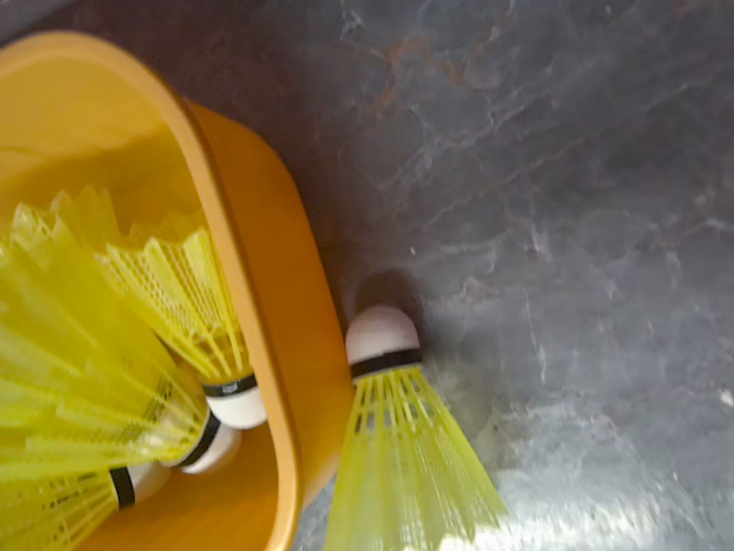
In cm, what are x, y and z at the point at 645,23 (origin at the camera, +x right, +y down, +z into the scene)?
(9.0, -7.6, 14.9)

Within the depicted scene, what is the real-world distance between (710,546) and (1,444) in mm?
232

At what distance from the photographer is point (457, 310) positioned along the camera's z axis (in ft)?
0.604

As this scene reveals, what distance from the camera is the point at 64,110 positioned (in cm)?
19.1

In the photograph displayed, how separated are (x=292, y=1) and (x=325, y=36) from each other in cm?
1.8

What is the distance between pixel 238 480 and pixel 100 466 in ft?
0.187

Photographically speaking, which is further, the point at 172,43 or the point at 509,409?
the point at 172,43

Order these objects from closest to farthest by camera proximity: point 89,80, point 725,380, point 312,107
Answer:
point 725,380, point 89,80, point 312,107

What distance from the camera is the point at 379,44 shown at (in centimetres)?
18.9

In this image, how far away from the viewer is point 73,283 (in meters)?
0.171

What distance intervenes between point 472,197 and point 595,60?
59 millimetres

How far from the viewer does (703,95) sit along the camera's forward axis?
0.469ft

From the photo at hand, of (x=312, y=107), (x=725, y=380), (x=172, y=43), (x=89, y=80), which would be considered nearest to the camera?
(x=725, y=380)

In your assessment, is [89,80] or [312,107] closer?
[89,80]

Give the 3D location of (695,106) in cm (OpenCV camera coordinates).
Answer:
(10.6, -5.2, 14.4)

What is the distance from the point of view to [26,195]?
246 mm

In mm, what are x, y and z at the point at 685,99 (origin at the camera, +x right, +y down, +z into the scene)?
(103, -54, 145)

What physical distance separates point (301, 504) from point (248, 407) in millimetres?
61

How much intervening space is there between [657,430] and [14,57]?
0.225 m

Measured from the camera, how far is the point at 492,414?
181mm

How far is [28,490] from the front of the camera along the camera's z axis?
201mm

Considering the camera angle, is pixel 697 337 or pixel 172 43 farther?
pixel 172 43

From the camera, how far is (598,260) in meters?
0.160
